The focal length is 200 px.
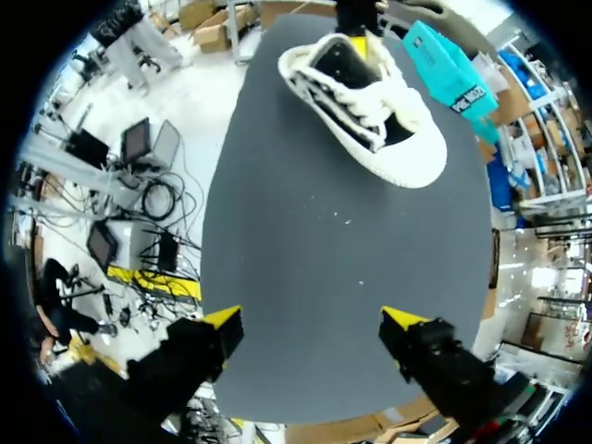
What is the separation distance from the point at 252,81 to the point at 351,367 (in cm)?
57.8

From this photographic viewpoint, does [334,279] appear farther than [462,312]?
No

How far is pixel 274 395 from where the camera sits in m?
0.259

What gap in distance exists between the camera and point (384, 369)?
0.296 meters

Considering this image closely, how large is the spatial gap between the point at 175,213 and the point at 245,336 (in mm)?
871

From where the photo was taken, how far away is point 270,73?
292 millimetres

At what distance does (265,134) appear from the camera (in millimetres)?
283

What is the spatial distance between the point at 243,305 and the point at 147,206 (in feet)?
3.251

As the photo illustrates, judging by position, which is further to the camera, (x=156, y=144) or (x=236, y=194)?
(x=156, y=144)

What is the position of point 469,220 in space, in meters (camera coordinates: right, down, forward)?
(0.395, -0.039, 0.353)

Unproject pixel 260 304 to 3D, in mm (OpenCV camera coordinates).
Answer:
(-71, 100, 267)

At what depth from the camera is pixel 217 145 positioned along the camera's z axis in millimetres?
873

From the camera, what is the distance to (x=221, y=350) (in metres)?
0.072

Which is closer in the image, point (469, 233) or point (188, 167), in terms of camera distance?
point (469, 233)

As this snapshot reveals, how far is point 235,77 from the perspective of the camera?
2.888 feet

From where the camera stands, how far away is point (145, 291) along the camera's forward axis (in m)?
0.854

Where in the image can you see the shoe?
(370, 103)

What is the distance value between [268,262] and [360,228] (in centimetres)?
14.9
